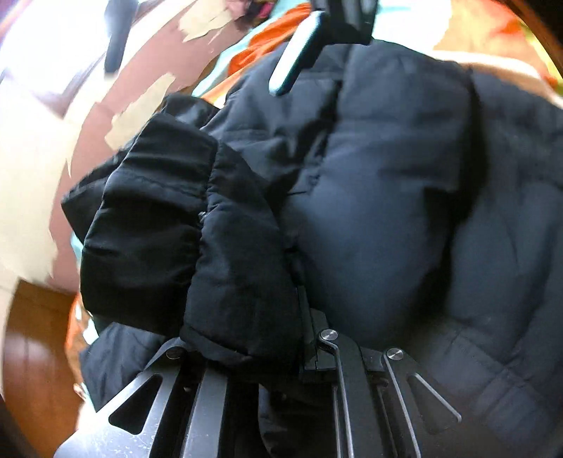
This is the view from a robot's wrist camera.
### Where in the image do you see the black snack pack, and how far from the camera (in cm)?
No black snack pack in view, so I can't say.

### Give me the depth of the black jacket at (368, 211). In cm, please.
approx. 10.2 centimetres

